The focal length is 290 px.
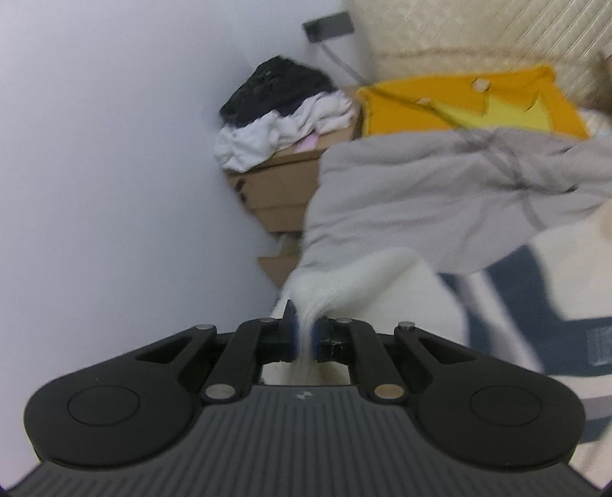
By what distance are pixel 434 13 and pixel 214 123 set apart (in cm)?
80.2

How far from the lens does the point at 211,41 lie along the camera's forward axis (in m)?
0.805

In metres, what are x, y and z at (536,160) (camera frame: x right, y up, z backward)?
(0.481, 0.175, -0.437)

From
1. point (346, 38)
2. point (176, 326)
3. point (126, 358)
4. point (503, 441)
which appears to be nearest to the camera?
point (503, 441)

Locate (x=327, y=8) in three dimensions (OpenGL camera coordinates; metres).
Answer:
(0.076, 0.831, -0.763)

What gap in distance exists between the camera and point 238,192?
93.9cm

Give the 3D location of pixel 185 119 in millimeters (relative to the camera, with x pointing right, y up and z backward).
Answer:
(-358, 373, -751)

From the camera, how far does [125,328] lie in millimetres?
577

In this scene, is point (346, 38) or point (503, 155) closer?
point (503, 155)

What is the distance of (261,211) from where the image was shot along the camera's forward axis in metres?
1.015

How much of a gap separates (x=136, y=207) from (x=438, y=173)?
0.691 metres

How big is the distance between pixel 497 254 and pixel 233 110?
805 mm

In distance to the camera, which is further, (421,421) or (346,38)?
(346,38)

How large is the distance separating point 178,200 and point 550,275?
0.864 metres

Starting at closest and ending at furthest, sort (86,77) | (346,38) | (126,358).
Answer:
1. (126,358)
2. (86,77)
3. (346,38)

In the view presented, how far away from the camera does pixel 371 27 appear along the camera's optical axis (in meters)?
0.713

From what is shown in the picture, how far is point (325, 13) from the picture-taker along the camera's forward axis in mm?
778

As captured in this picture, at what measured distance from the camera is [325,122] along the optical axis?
0.782 m

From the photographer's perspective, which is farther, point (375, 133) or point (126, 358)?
point (375, 133)

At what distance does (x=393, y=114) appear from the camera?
26.22 inches

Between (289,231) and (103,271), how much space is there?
712 mm

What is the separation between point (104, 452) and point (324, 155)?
0.715 m

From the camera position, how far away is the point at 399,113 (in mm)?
658
